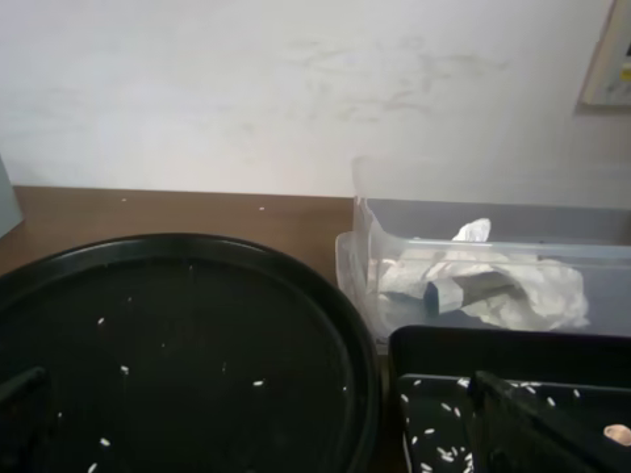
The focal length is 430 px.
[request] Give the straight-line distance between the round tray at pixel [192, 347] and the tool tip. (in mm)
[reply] 262
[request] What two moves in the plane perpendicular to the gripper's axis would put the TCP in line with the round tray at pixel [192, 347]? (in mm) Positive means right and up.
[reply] -54, -155
